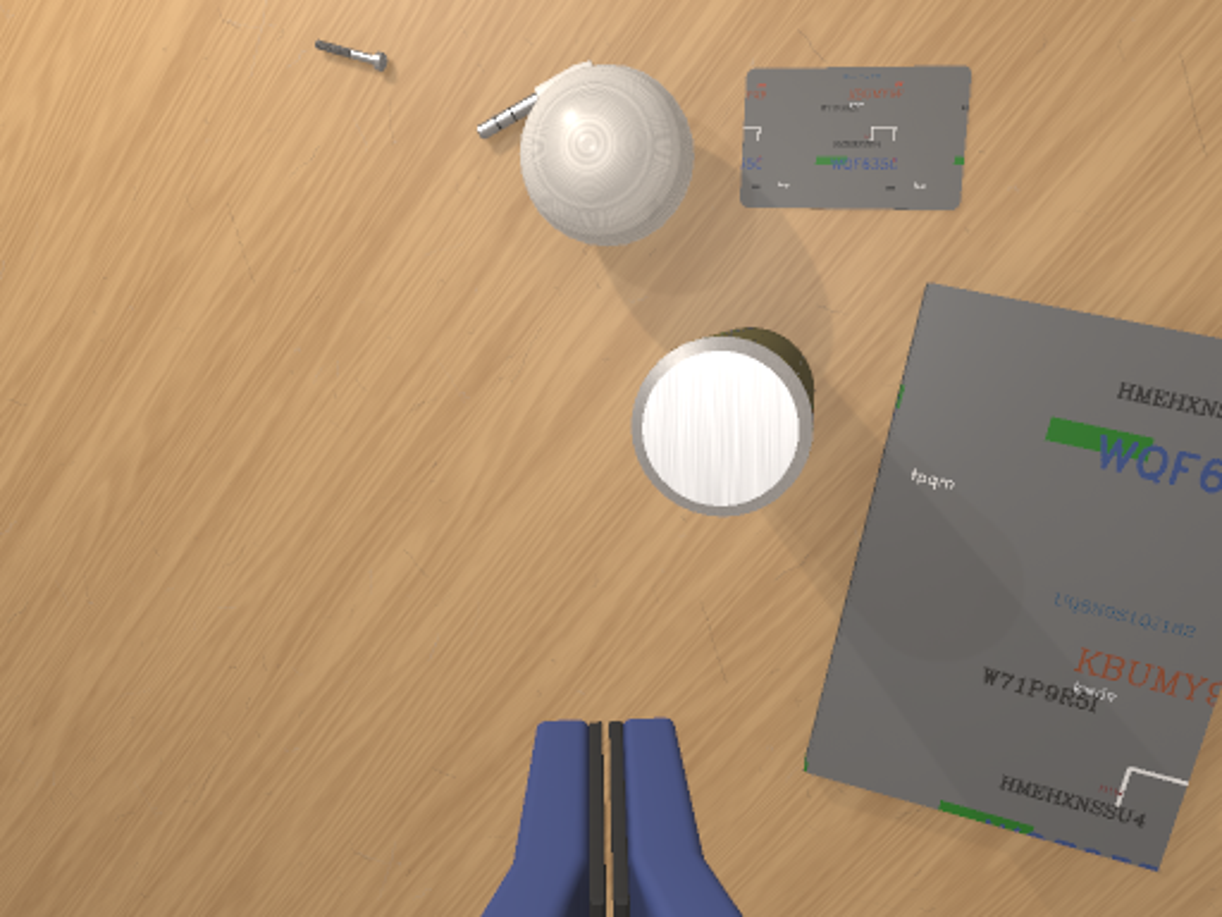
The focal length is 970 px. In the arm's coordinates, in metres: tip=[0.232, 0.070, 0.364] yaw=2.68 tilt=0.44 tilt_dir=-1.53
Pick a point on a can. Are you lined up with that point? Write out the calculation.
Can: at (726, 421)
Where the gripper would land: (743, 467)
Offset right in the image ≈ 0.006 m
Offset up in the image ≈ 0.035 m
Image right, in the arm's axes = (cos(yaw), sin(yaw)) = (cos(2.68), sin(2.68)) = (-0.895, 0.445)
Image up, in the arm's axes = (-sin(yaw), cos(yaw)) = (-0.445, -0.895)
Move = offset right × image right + offset up × image up = 0.006 × (-0.895, 0.445) + 0.035 × (-0.445, -0.895) = (-0.021, -0.029) m
Target = tip + move = (0.232, 0.070) + (-0.021, -0.029) = (0.211, 0.041) m
Distance to move = √((-0.021)² + (-0.029)²) = 0.036 m
Lined up (within 0.02 m)? 0.036 ≥ 0.02, so no
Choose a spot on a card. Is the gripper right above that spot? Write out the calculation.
Card: at (855, 137)
Where the gripper would land: (743, 467)
Offset right in the image ≈ 0.045 m
Offset up in the image ≈ 0.133 m
Image right, in the arm's axes = (cos(yaw), sin(yaw)) = (cos(2.68), sin(2.68)) = (-0.895, 0.445)
Image up, in the arm's axes = (-sin(yaw), cos(yaw)) = (-0.445, -0.895)
Move = offset right × image right + offset up × image up = 0.045 × (-0.895, 0.445) + 0.133 × (-0.445, -0.895) = (-0.099, -0.099) m
Target = tip + move = (0.232, 0.070) + (-0.099, -0.099) = (0.133, -0.029) m
Distance to move = √((-0.099)² + (-0.099)²) = 0.140 m
Lined up (within 0.02 m)? 0.140 ≥ 0.02, so no
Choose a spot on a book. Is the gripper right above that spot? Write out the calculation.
Book: at (1037, 579)
Where the gripper would land: (743, 467)
Offset right in the image ≈ 0.117 m
Offset up in the image ≈ -0.042 m
Image right, in the arm's axes = (cos(yaw), sin(yaw)) = (cos(2.68), sin(2.68)) = (-0.895, 0.445)
Image up, in the arm's axes = (-sin(yaw), cos(yaw)) = (-0.445, -0.895)
Move = offset right × image right + offset up × image up = 0.117 × (-0.895, 0.445) + (-0.042) × (-0.445, -0.895) = (-0.086, 0.090) m
Target = tip + move = (0.232, 0.070) + (-0.086, 0.090) = (0.146, 0.160) m
Distance to move = √((-0.086)² + 0.090²) = 0.124 m
Lined up (within 0.02 m)? 0.124 ≥ 0.02, so no
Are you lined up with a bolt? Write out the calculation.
Bolt: at (342, 51)
Where the gripper would land: (743, 467)
Offset right in the image ≈ -0.170 m
Offset up in the image ≈ 0.180 m
Image right, in the arm's axes = (cos(yaw), sin(yaw)) = (cos(2.68), sin(2.68)) = (-0.895, 0.445)
Image up, in the arm's axes = (-sin(yaw), cos(yaw)) = (-0.445, -0.895)
Move = offset right × image right + offset up × image up = -0.170 × (-0.895, 0.445) + 0.180 × (-0.445, -0.895) = (0.072, -0.237) m
Target = tip + move = (0.232, 0.070) + (0.072, -0.237) = (0.304, -0.167) m
Distance to move = √(0.072² + (-0.237)²) = 0.248 m
Lined up (within 0.02 m)? 0.248 ≥ 0.02, so no
